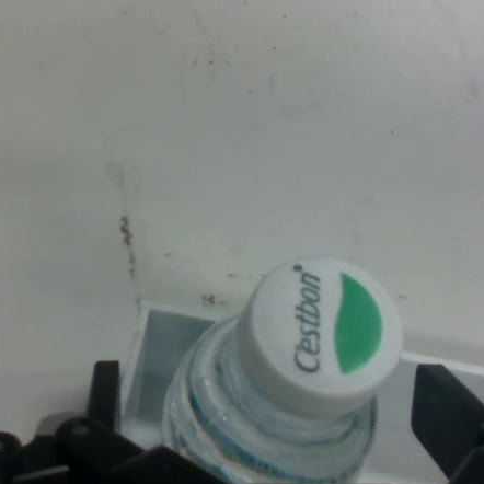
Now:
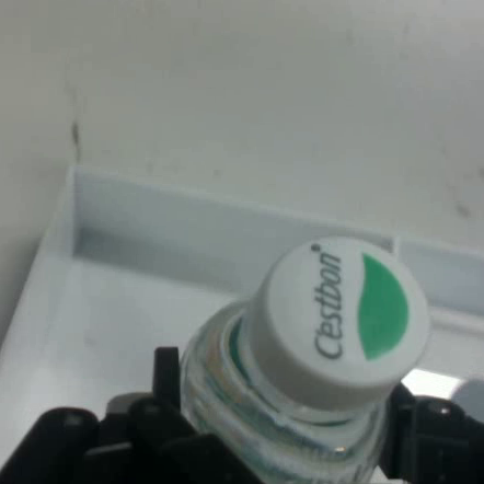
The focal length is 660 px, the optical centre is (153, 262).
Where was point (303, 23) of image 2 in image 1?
[411, 72]
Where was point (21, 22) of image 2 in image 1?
[45, 82]
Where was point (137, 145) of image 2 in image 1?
[211, 243]
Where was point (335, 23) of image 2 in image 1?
[451, 71]
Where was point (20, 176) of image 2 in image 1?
[54, 294]
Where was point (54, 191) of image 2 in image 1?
[102, 313]
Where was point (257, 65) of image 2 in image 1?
[359, 128]
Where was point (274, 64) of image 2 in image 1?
[380, 126]
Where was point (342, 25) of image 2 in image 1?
[460, 74]
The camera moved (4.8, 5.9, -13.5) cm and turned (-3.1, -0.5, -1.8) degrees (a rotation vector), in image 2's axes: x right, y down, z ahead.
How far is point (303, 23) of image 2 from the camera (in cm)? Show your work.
Same point in image 1: (411, 72)
Lens distortion: small
With the camera's turn undone = (411, 72) rotated by (3.1, 0.5, 1.8) degrees = (429, 40)
Parallax in x = 429 − 303 = 126 px
Pixels from centre = 429 − 153 = 276 px
Depth = (focal length × move right − pixels from centre × move ahead) / parallax = (660 × 4.8 − 276 × (-13.5)) / 126 = (3168 − (-3726)) / 126 = 6894 / 126 = 54.7 cm
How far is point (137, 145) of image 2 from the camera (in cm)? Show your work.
Same point in image 1: (211, 243)
Lens distortion: small
With the camera's turn undone = (211, 243) rotated by (3.1, 0.5, 1.8) degrees = (218, 209)
Parallax in x = 218 − 137 = 81 px
Pixels from centre = 218 − 153 = 65 px
Depth = (focal length × move right − pixels from centre × move ahead) / parallax = (660 × 4.8 − 65 × (-13.5)) / 81 = (3168 − (-877.5)) / 81 = 4045.5 / 81 = 49.9 cm
